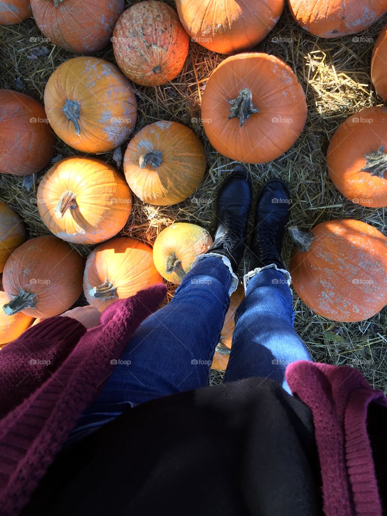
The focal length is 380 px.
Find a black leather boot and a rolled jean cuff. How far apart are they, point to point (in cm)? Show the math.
Black leather boot: pixel (232, 216), depth ≈ 105.5 cm
Rolled jean cuff: pixel (227, 265), depth ≈ 93.2 cm
Gap across the image ≈ 13.6 cm
Depth gap = 105.5 - 93.2 = 12.3 cm
Distance = sqrt(gap across the image^2 + depth gap^2) = sqrt(13.6^2 + 12.3^2) = 18.3 cm
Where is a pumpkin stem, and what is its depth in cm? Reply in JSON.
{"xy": [242, 106], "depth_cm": 80.0}
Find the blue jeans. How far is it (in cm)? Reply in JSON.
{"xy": [197, 339], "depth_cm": 69.7}
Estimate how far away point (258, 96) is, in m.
0.83
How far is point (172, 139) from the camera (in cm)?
94.6
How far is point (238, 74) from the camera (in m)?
0.84
